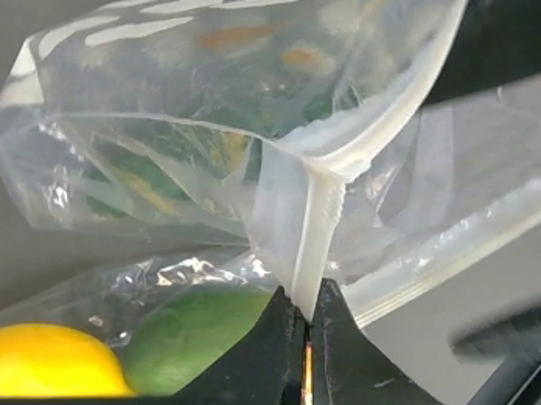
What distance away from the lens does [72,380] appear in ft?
0.865

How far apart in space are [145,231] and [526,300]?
26.4cm

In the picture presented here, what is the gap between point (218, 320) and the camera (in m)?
0.293

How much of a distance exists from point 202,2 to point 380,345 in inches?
9.04

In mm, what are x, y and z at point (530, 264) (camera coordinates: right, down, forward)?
(182, 43, 414)

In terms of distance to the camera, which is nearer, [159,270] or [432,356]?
[159,270]

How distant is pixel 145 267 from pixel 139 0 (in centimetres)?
14.4

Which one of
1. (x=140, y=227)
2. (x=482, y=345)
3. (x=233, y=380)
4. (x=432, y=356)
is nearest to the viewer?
(x=233, y=380)

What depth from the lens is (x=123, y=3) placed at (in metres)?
0.331

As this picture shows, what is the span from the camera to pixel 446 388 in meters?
0.391

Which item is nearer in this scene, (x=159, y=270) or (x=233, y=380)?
(x=233, y=380)

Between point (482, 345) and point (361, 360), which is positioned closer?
point (361, 360)

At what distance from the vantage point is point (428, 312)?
0.387m

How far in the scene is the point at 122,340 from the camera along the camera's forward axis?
0.304 m

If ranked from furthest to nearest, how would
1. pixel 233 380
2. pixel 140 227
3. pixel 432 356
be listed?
pixel 432 356 > pixel 140 227 > pixel 233 380

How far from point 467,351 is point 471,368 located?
275 mm

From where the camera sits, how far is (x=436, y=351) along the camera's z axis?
38.8 cm

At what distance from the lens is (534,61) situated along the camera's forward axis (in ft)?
0.567

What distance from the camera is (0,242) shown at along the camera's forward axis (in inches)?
12.13

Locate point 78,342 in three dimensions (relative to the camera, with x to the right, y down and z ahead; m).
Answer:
(-0.086, 0.063, 0.277)

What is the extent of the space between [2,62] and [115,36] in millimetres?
57

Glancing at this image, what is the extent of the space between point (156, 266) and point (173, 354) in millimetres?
60

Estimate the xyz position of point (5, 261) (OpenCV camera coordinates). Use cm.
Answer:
(-13.2, 3.0, 30.8)
